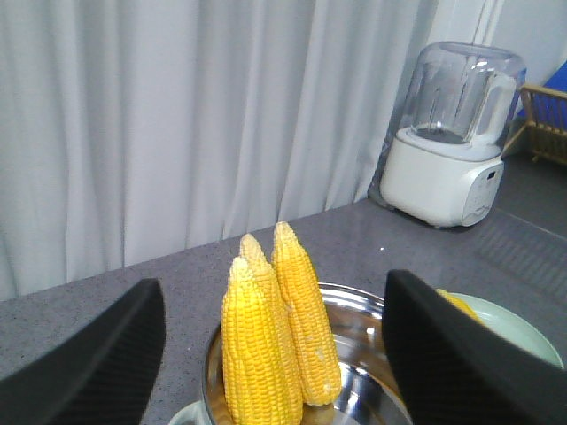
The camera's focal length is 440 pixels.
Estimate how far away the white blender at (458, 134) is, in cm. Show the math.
Physical size ≈ 21.2 cm
Edges: (402, 117), (501, 148)
Size in pixels = √((501 - 402)² + (148 - 117)²) = 104 px
Depth = focal length · physical size / size in pixels = 440 · 21.2 / 104 = 89.7 cm
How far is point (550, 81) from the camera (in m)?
1.35
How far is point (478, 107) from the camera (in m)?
0.90
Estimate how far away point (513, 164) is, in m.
1.39
